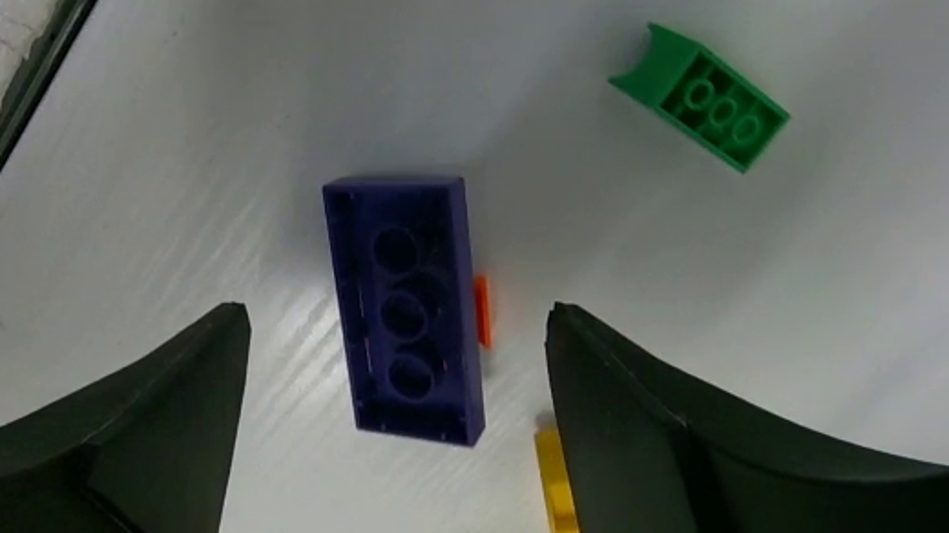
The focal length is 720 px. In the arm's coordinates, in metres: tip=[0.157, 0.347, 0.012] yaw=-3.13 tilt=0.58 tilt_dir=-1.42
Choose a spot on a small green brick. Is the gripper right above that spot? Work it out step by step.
Small green brick: pixel (679, 81)
Going straight down, the gripper lands at: (400, 298)
Offset right in the picture ~ 0.058 m
Offset up in the picture ~ 0.049 m
Picture right, in the arm's axes = (cos(yaw), sin(yaw)) = (cos(-3.13), sin(-3.13)) = (-1.000, -0.012)
Picture up, in the arm's axes = (-sin(yaw), cos(yaw)) = (0.012, -1.000)
Move = offset right * picture right + offset up * picture up = 0.058 * (-1.000, -0.012) + 0.049 * (0.012, -1.000) = (-0.057, -0.050) m
New position = tip + move = (0.157, 0.347) + (-0.057, -0.050) = (0.100, 0.297) m
Length of the move = sqrt((-0.057)**2 + (-0.050)**2) = 0.076 m
Lined up (within 0.02 m)? 0.076 >= 0.02, so no
